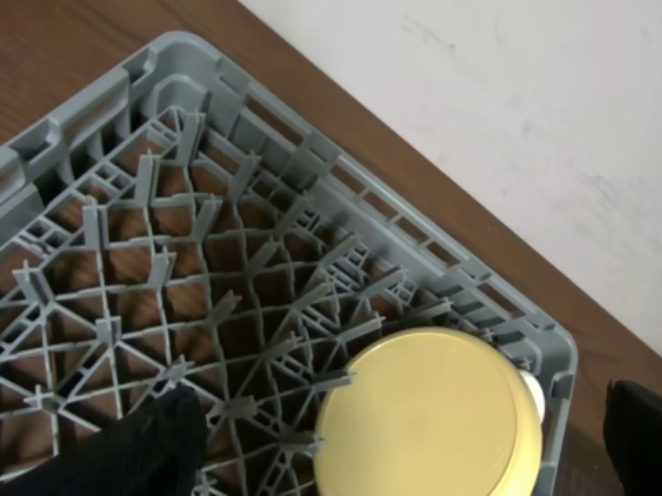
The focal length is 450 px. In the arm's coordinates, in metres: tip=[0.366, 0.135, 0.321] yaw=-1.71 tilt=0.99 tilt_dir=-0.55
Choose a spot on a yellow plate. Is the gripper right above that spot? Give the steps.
Yellow plate: at (428, 429)
Spot straight below the gripper: (178, 432)
Offset right in the picture ≈ 0.157 m
Offset up in the picture ≈ 0.005 m
Picture right, in the arm's axes = (cos(yaw), sin(yaw)) = (cos(-1.71), sin(-1.71)) = (-0.139, -0.990)
Picture up, in the arm's axes = (-sin(yaw), cos(yaw)) = (0.990, -0.139)
Move = offset right × picture right + offset up × picture up = 0.157 × (-0.139, -0.990) + 0.005 × (0.990, -0.139) = (-0.017, -0.156) m
Target = tip + move = (0.366, 0.135) + (-0.017, -0.156) = (0.349, -0.021) m
Distance to move = √((-0.017)² + (-0.156)²) = 0.157 m
Lined up (within 0.02 m)? 0.157 ≥ 0.02, so no
